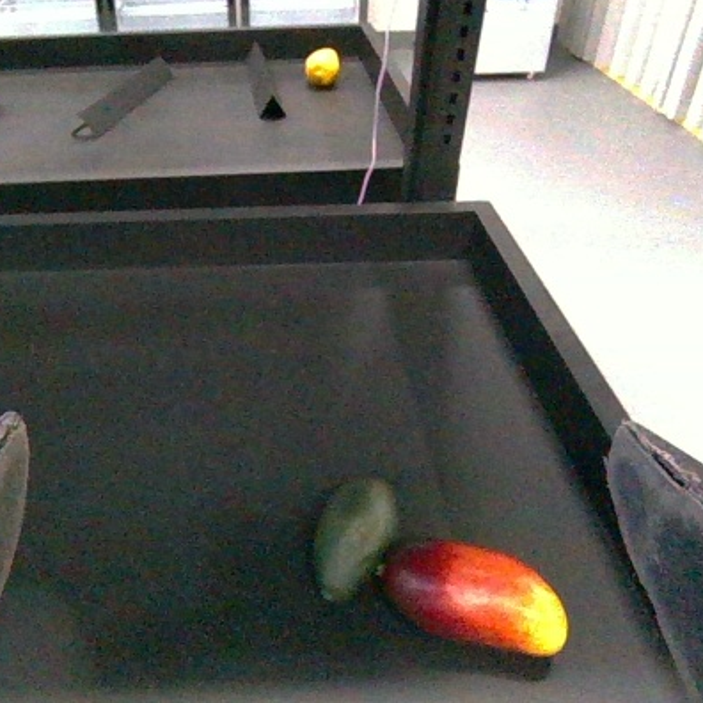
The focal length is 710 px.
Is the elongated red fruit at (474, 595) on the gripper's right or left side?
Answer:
right
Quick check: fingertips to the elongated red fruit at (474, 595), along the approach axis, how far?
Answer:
22cm
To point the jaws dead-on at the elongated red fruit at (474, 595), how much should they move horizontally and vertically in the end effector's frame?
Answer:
right 13cm, then down 34cm
